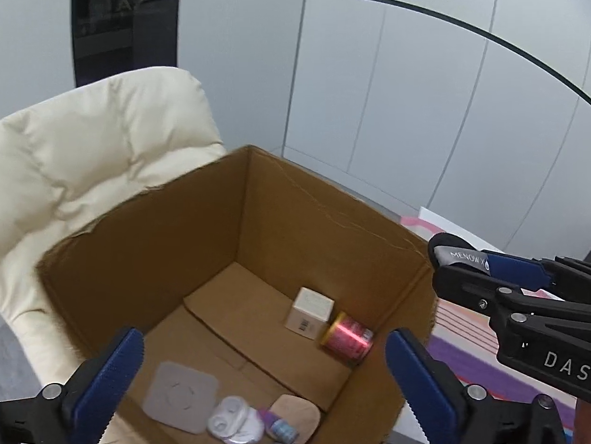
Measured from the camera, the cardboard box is 31.0 centimetres away.
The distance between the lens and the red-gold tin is 36.6 centimetres.
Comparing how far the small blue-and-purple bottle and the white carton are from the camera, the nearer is the small blue-and-purple bottle.
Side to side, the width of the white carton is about 5.4 centimetres.
